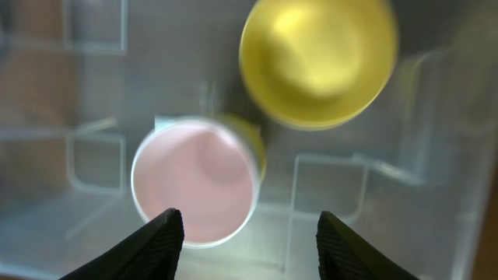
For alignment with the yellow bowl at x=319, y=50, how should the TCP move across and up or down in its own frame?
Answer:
2.6in to the right, then 1.9in up
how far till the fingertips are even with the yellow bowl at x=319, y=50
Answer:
7.0in
